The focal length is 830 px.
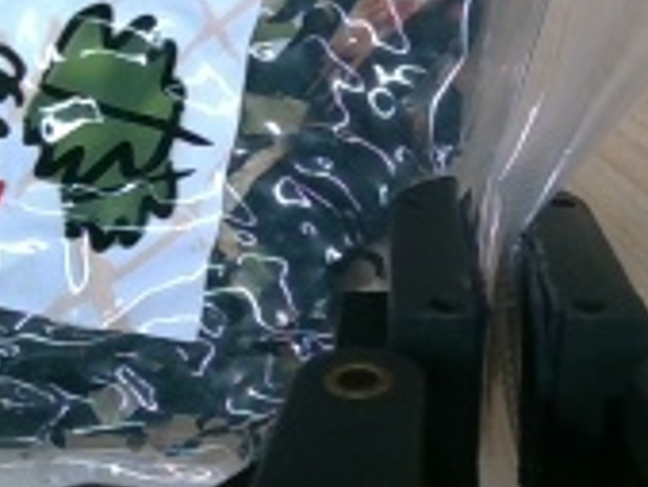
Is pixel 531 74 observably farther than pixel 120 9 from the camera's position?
No

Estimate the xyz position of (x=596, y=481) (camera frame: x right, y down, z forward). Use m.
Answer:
(0.026, 0.023, 0.078)

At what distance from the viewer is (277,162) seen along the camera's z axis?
0.324 feet

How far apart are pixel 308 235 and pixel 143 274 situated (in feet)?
0.103

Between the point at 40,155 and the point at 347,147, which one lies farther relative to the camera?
the point at 40,155

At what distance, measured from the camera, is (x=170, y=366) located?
0.324 feet

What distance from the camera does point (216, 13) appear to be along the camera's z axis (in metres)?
0.118

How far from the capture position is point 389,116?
9.7 cm

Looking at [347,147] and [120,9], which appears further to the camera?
[120,9]

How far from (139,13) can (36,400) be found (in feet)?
0.180

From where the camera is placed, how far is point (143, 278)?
11.8cm

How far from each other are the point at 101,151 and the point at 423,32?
0.164 ft

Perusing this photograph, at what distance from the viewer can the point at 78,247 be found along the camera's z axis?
120 millimetres

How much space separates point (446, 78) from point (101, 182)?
52 mm

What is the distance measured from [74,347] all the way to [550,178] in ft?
0.224

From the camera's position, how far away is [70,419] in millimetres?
102

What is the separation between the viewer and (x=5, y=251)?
12.2cm

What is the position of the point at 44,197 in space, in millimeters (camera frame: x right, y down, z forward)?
(-39, -7, 122)

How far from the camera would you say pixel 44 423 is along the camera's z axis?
0.103 m

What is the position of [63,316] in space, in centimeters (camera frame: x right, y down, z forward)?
(-3.6, 1.0, 12.0)
